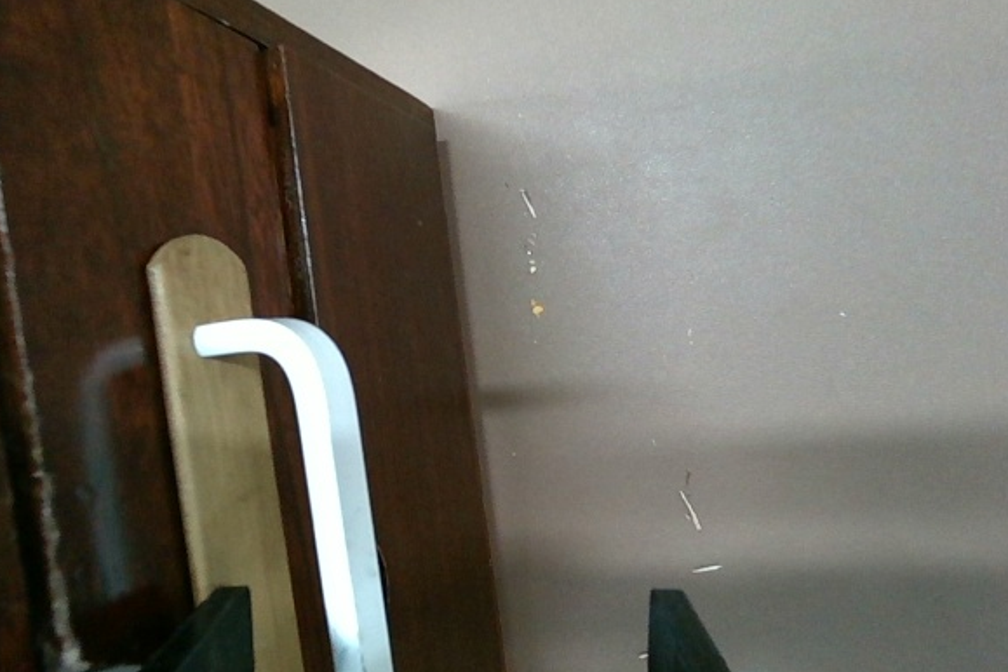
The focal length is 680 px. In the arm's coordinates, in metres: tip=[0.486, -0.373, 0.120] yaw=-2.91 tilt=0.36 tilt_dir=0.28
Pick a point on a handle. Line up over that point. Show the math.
Handle: pixel (312, 364)
Spot straight below the gripper: (576, 466)
Offset right in the picture ~ -0.018 m
Offset up in the picture ~ 0.063 m
Picture right, in the arm's axes = (cos(yaw), sin(yaw)) = (cos(-2.91), sin(-2.91)) = (-0.973, -0.230)
Picture up, in the arm's axes = (-sin(yaw), cos(yaw)) = (0.230, -0.973)
Move = offset right * picture right + offset up * picture up = -0.018 * (-0.973, -0.230) + 0.063 * (0.230, -0.973) = (0.032, -0.057) m
Goal = tip + move = (0.486, -0.373) + (0.032, -0.057) = (0.518, -0.430) m
Distance to move = sqrt(0.032**2 + (-0.057)**2) = 0.065 m
Lined up to begin with (within 0.02 m)? 0.065 >= 0.02, so no
